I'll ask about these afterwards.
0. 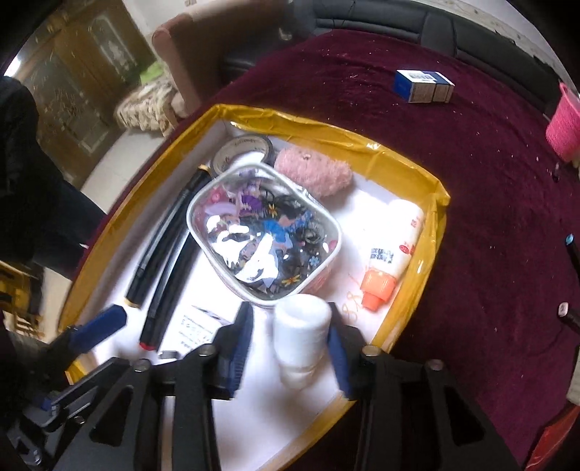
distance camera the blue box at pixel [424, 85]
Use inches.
6.7
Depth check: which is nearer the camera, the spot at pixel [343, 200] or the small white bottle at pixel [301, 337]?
small white bottle at pixel [301, 337]
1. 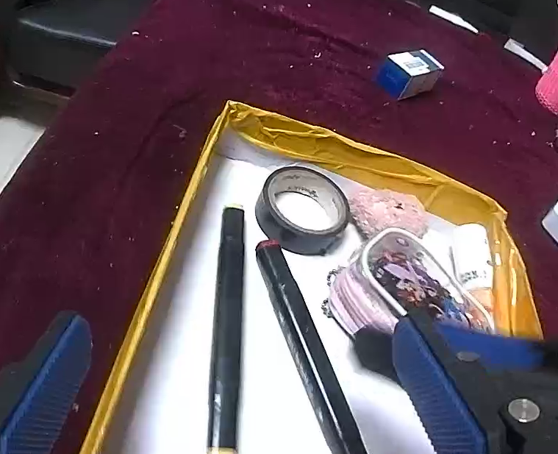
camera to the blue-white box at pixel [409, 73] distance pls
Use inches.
16.5
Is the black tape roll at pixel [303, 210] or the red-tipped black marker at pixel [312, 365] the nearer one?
red-tipped black marker
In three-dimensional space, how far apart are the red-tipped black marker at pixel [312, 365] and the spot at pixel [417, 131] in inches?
11.0
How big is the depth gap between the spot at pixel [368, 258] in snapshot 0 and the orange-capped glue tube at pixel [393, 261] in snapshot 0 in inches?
0.9
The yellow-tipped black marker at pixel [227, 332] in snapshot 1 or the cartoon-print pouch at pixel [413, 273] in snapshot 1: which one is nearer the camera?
yellow-tipped black marker
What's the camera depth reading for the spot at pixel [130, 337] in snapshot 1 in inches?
6.8
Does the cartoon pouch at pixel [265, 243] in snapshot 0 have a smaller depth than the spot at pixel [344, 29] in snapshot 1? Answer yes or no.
yes
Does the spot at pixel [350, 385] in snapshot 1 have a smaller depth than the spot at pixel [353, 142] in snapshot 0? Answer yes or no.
no
